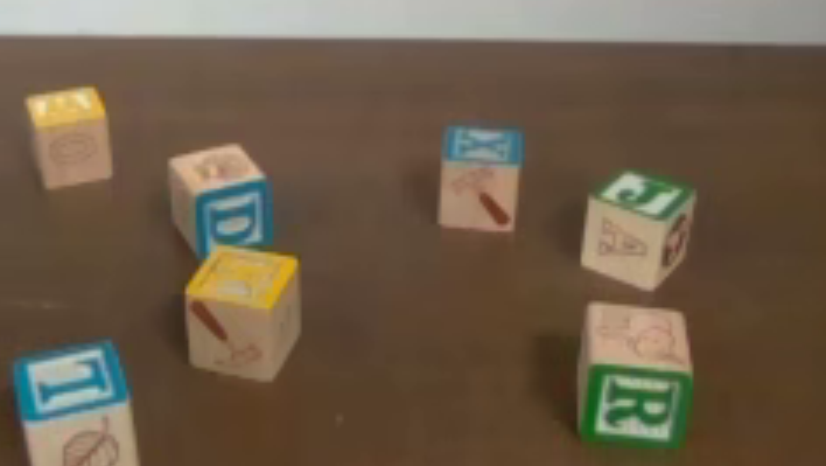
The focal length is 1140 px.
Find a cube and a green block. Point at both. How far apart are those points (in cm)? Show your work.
Cube: at (239, 299), depth ≈ 36.4 cm
Green block: at (635, 397), depth ≈ 33.8 cm
Gap in the image plane ≈ 12.2 cm
Depth gap = 36.4 − 33.8 = 2.6 cm
Distance = √(gap in the image plane² + depth gap²) = √(12.2² + 2.6²) = 12.5 cm
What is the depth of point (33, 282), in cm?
42.7
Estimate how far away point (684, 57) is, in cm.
60.5
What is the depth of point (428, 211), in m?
0.469
